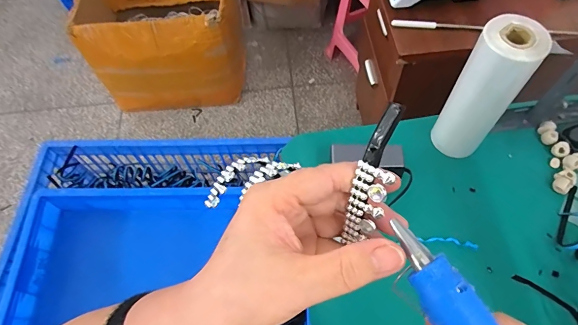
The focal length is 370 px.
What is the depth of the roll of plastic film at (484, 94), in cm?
60.8
